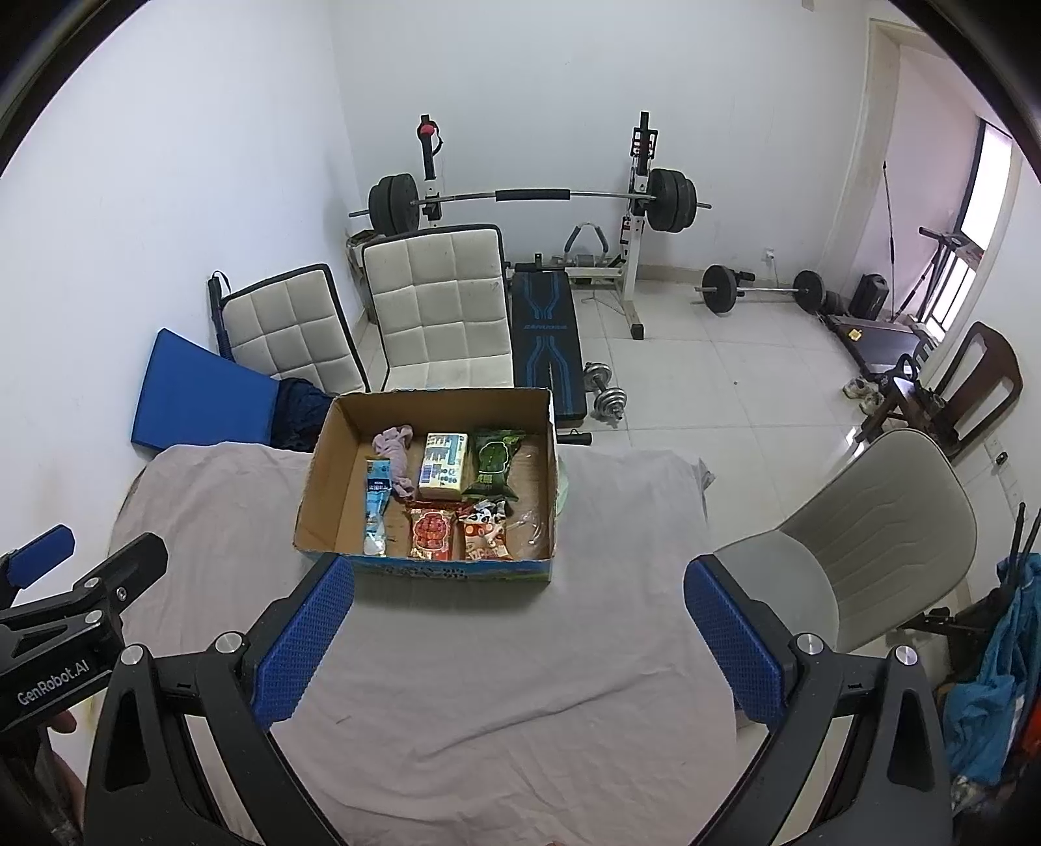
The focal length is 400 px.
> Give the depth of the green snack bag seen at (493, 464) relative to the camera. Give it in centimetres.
Approximately 55.8 cm.
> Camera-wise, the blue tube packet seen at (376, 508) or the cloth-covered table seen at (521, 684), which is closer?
Should be the cloth-covered table.
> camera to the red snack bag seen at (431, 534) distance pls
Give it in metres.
The depth is 0.528 m.
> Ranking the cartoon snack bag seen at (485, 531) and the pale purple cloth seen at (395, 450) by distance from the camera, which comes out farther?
It's the pale purple cloth.
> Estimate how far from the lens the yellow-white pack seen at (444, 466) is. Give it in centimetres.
Estimated at 56.4 cm.
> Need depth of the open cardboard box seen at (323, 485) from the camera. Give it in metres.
Close to 0.529 m.
